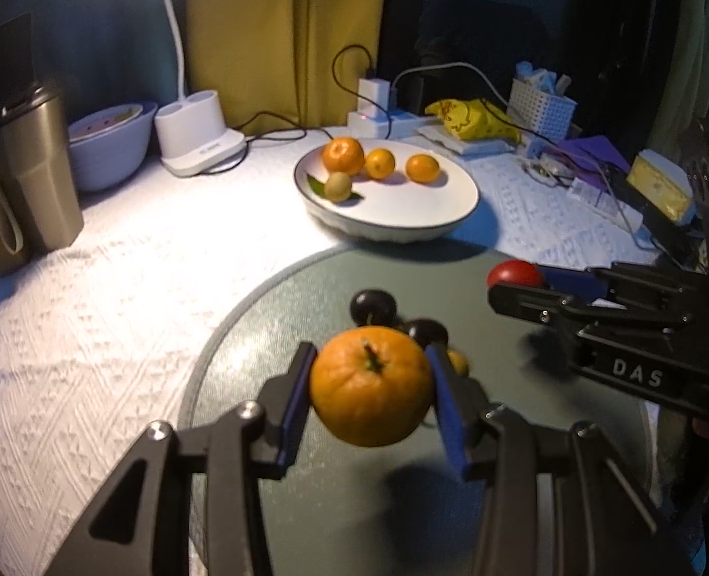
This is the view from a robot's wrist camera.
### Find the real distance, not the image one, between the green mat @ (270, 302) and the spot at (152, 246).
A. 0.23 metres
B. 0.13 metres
B

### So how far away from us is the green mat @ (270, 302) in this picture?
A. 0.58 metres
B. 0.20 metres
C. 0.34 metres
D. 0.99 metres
B

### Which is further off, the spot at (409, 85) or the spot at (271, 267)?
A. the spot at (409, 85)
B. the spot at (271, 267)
A

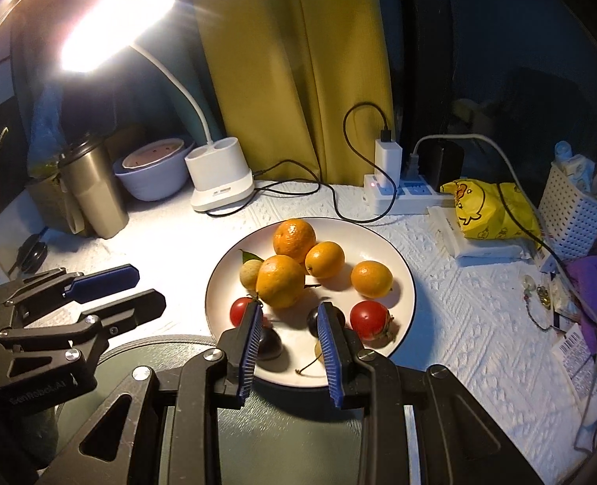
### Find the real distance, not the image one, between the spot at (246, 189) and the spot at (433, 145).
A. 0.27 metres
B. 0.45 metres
A

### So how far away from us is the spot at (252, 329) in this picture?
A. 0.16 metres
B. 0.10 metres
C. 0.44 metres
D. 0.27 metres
B

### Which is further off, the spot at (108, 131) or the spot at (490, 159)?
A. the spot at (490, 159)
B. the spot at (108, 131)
B

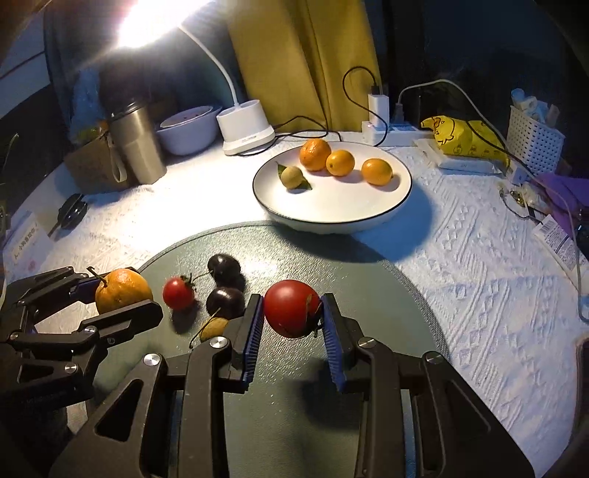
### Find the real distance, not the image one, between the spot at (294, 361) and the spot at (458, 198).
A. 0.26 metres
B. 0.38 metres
A

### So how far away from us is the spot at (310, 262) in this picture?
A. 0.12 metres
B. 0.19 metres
B

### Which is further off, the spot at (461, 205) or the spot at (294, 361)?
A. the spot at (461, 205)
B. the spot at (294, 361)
A

